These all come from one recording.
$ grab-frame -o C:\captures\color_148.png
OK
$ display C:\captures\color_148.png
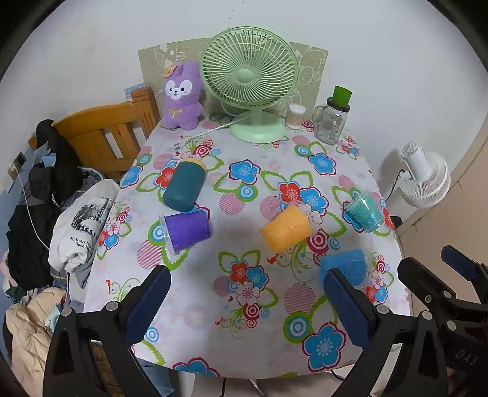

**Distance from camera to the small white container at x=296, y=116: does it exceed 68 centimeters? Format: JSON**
{"estimate": false}

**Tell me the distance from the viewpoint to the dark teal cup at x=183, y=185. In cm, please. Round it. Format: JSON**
{"estimate_cm": 36}

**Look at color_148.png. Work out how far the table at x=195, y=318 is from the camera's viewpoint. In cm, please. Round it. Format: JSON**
{"estimate_cm": 27}

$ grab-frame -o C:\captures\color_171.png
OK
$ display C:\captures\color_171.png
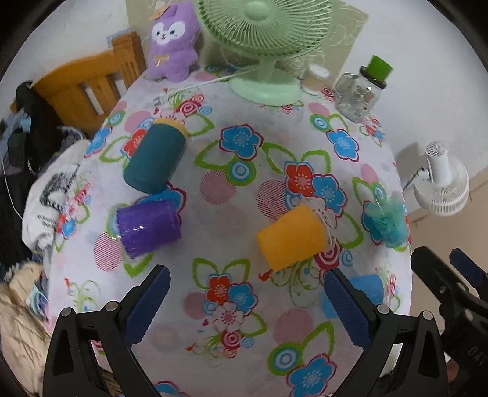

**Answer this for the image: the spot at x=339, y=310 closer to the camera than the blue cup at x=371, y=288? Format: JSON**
{"estimate": true}

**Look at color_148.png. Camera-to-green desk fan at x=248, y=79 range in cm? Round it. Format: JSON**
{"estimate_cm": 32}

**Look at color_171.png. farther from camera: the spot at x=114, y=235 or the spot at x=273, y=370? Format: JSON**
{"estimate": "spot at x=114, y=235"}

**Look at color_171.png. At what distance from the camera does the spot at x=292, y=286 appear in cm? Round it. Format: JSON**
{"estimate_cm": 24}

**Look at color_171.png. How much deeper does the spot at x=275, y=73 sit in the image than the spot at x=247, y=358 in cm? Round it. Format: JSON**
{"estimate_cm": 17}

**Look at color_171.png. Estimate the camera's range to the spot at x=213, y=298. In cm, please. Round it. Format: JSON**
{"estimate_cm": 23}

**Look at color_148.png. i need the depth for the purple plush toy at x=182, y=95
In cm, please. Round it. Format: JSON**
{"estimate_cm": 45}

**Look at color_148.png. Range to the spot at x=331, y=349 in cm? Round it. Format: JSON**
{"estimate_cm": 24}

